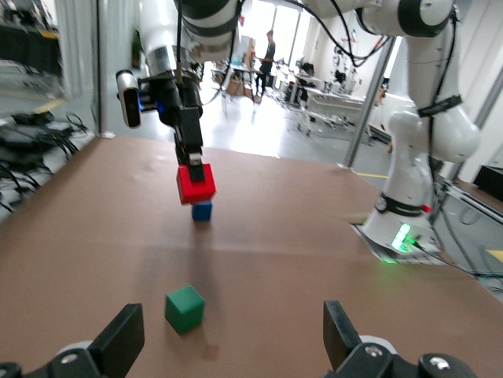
<question>The red block @ 201,190: how far in front of the fingers, along the direction the hand points, in centimetres? Just the number.</question>
<answer>35.3</answer>
<question>how far left-right is the red block @ 201,190 relative to the hand
Report lengths in centimetres.</question>
<answer>left: 7.8</answer>
<question>Seen from my wrist camera, is the red block @ 201,190 above or below my line, and how far, in centimetres?</question>
<answer>up: 3.4</answer>
